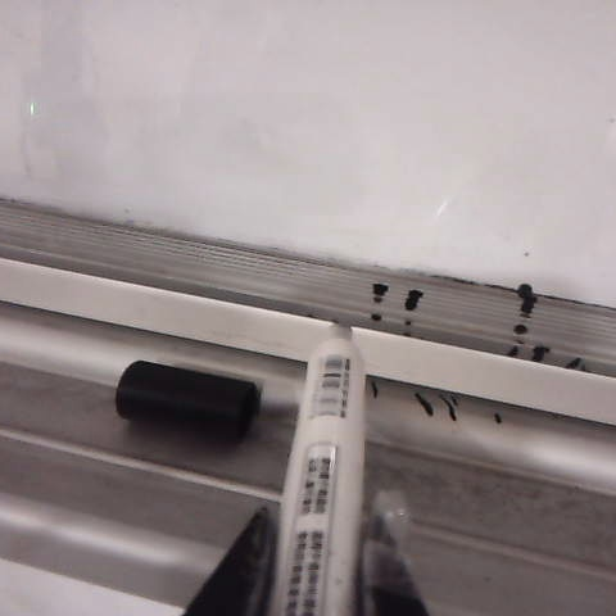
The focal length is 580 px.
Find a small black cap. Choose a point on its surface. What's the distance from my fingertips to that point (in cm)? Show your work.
Where the fingertips would meet: at (312, 533), depth ≈ 9.6 cm
Small black cap: at (158, 392), depth ≈ 14.6 cm
Forward = object depth - fingertip depth = 14.6 - 9.6 = 5.0 cm
Right of the fingertips ≈ -4.3 cm
Down from the fingertips ≈ -1.6 cm
Distance = sqrt(forward^2 + right^2 + down^2) = sqrt(5.0^2 + (-4.3)^2 + (-1.6)^2) = 6.8 cm
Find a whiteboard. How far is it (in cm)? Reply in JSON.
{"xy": [569, 148], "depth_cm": 12.8}
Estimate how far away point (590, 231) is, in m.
0.137
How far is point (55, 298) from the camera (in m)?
0.172
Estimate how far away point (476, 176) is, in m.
0.136
